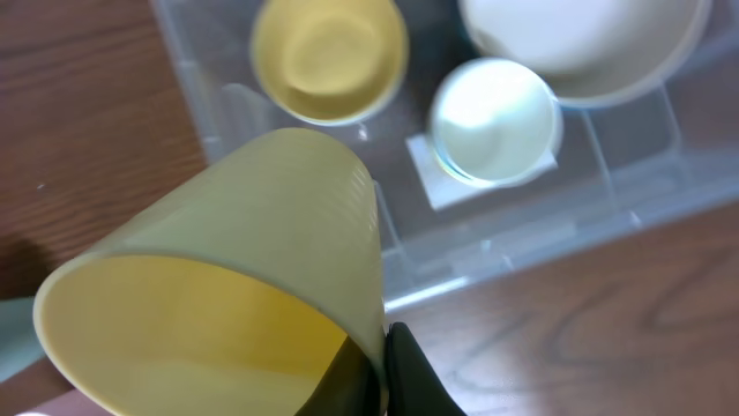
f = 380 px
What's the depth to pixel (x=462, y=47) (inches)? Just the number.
14.0

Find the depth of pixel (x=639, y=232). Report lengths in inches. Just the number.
14.0

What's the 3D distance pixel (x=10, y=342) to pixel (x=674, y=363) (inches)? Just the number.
23.7

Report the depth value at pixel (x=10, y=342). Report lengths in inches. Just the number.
12.5

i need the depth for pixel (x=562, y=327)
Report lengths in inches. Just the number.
14.2

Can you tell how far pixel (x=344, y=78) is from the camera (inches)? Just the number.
13.3

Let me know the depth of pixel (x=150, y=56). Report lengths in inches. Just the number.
14.7

